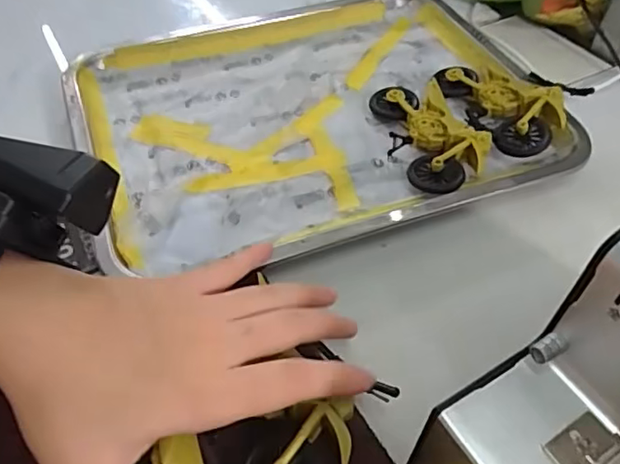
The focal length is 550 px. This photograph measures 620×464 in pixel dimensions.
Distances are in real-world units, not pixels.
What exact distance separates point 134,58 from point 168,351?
31.3 cm

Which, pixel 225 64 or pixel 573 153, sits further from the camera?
pixel 225 64

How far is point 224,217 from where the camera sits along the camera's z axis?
36.0cm

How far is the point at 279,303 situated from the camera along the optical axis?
0.884 feet

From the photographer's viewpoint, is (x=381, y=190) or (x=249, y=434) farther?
(x=381, y=190)

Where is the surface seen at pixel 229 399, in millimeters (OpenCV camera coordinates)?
(-33, 68, 232)

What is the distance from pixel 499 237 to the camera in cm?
37.2

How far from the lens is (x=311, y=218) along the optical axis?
369 mm

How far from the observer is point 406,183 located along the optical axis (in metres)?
0.386

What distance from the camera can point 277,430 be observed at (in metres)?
0.269

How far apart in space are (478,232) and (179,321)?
21.7 centimetres

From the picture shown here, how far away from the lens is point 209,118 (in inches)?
16.53

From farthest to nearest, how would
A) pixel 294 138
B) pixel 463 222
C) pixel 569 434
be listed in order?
pixel 294 138, pixel 463 222, pixel 569 434

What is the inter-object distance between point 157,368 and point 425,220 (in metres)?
0.208

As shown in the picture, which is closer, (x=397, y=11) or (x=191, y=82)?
(x=191, y=82)

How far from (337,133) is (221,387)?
23.5cm

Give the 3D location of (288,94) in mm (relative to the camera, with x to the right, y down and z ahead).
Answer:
(-17, -111, 437)

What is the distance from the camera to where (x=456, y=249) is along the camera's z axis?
0.360 metres

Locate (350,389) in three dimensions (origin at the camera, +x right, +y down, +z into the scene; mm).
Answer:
(18, 70, 254)

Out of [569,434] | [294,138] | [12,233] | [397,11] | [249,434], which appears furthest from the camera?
[397,11]

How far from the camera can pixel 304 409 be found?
265 mm

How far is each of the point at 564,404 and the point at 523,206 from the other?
19.3cm

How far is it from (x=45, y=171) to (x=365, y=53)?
323mm
